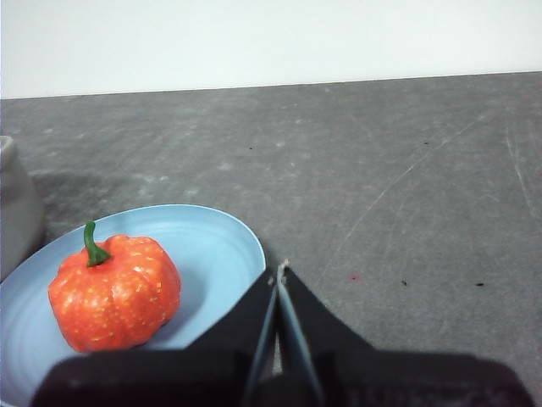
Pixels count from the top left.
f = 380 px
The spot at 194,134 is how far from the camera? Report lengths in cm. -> 57.0
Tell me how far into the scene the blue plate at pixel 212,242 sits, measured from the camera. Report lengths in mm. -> 337
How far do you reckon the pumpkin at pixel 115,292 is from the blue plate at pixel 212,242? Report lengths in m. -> 0.115
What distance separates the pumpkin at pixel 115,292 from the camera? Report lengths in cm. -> 23.0
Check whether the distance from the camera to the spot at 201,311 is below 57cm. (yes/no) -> yes
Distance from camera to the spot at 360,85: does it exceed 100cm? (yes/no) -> no
